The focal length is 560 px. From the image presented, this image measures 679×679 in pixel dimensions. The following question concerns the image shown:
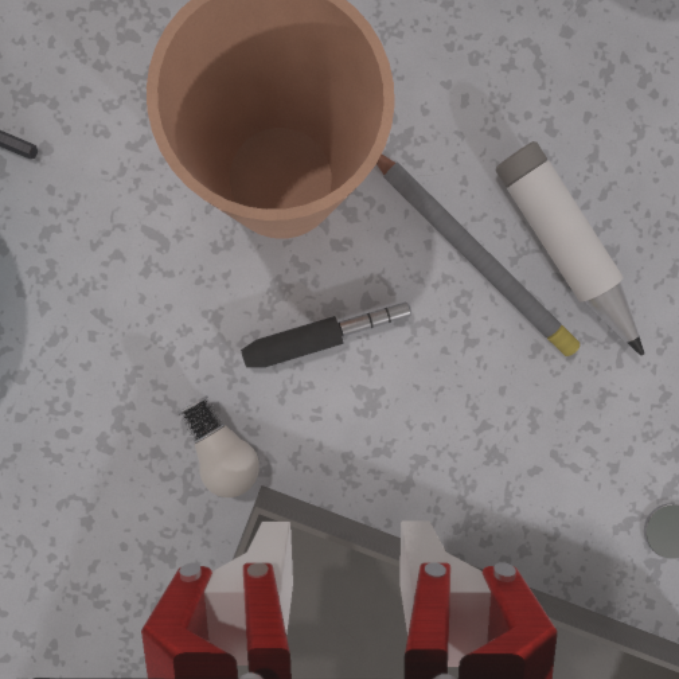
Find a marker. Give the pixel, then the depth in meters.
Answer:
(569, 238), 0.223 meters

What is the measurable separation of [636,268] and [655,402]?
0.190ft

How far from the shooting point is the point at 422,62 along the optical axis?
0.781 feet

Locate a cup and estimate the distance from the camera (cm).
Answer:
[270,100], 21.0 cm

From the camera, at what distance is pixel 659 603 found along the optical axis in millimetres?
243

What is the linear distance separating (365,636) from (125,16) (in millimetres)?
271

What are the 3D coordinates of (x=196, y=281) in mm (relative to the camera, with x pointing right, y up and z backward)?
(-59, 24, -230)

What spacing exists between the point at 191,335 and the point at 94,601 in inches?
4.54

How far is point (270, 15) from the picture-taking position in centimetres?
16.7

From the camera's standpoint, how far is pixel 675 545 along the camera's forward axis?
0.241 metres

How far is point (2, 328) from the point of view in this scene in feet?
0.737

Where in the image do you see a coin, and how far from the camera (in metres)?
(671, 531), 0.241 metres

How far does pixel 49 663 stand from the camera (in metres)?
0.224

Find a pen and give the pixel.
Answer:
[477, 256]

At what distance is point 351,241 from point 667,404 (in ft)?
0.496

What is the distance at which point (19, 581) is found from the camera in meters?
0.224

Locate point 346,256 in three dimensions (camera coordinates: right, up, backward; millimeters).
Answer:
(3, 35, -235)

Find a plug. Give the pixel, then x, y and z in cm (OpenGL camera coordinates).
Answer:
(316, 336), at (-0.9, 0.1, -22.2)

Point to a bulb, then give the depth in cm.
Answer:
(221, 452), 21.0 cm

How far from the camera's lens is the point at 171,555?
22.8cm
